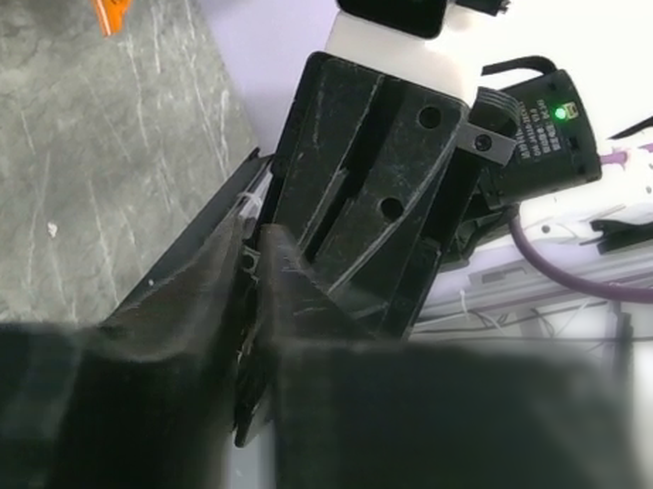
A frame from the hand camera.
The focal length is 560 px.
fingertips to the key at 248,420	5 centimeters
